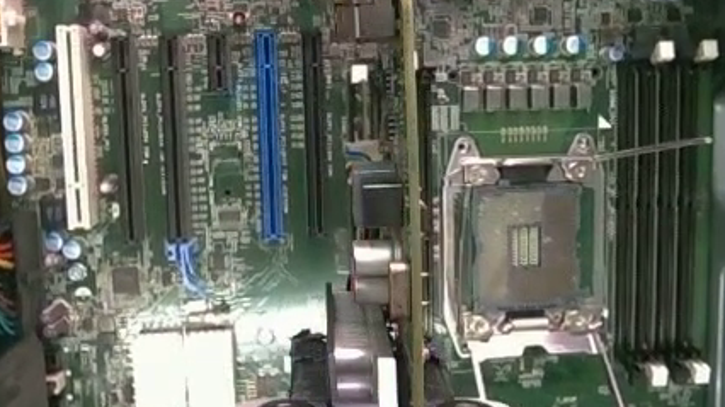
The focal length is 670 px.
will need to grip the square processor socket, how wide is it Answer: 5.2 centimeters
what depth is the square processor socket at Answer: 30.9 centimeters
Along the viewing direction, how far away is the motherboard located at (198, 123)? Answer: 29.7 centimeters
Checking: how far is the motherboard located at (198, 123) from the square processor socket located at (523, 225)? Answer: 15.5 centimeters
